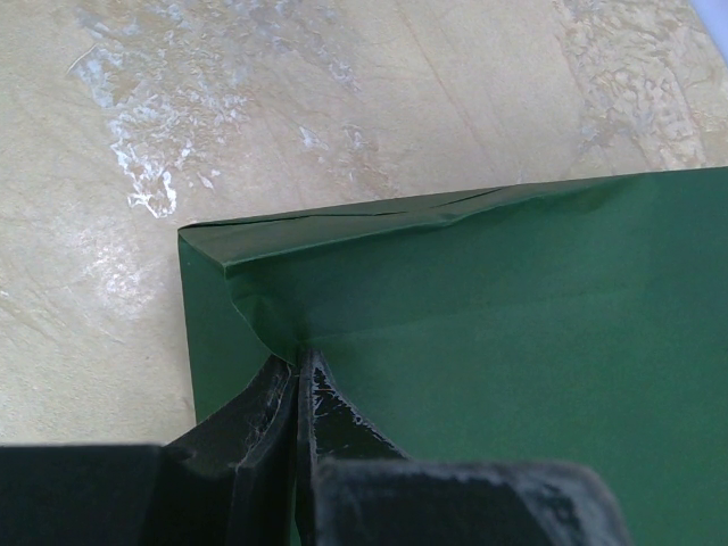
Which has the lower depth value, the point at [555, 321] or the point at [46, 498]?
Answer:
the point at [46, 498]
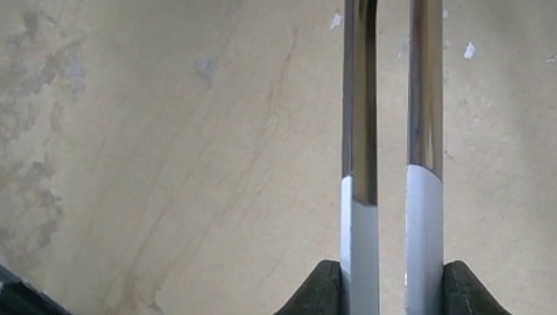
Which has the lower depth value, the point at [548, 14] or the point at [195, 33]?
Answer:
the point at [548, 14]
